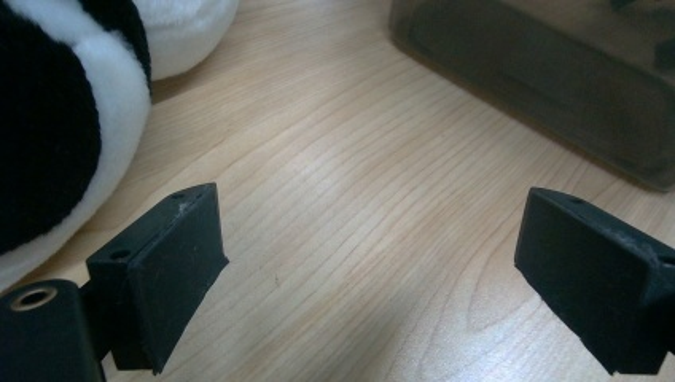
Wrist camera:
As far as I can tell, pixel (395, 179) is 0.166 m from the camera.
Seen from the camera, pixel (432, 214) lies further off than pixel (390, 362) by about 0.036 m.
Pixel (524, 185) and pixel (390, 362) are 0.113 m apart.
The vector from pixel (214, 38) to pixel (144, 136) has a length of 0.057 m.
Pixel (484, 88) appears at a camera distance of 0.214 m.
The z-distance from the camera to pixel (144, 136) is 0.159 m.
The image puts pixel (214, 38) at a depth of 0.166 m.
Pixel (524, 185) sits 0.176 m from the camera.
